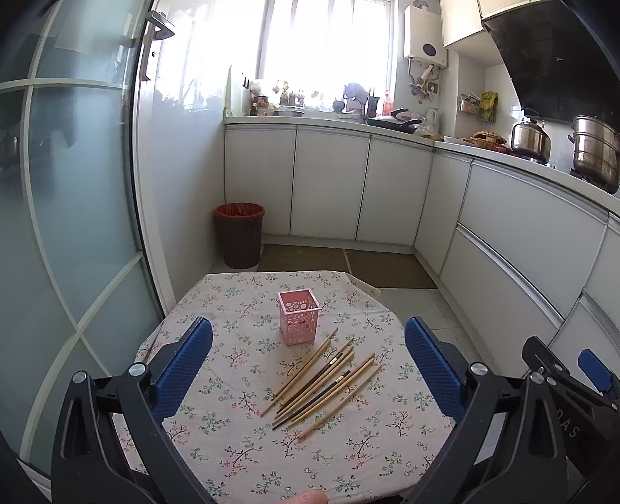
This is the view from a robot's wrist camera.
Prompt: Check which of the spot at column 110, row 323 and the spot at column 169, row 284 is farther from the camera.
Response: The spot at column 169, row 284

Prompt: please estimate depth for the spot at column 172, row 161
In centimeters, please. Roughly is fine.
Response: Approximately 70 cm

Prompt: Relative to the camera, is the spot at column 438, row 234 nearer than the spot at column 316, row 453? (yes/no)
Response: No

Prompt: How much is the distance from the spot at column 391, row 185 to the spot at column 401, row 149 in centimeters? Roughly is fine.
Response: Approximately 22 cm

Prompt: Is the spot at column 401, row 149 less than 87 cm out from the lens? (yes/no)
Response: No

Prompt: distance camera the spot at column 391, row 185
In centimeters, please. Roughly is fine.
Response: Approximately 131 cm

